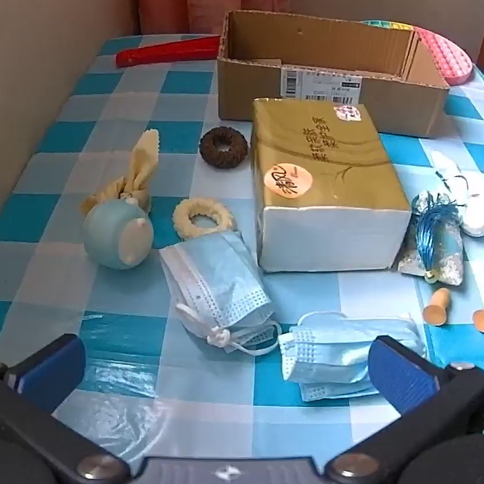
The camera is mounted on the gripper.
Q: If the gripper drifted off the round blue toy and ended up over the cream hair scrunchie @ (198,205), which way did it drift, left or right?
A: right
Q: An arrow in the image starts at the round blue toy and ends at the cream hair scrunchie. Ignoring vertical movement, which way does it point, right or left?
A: right
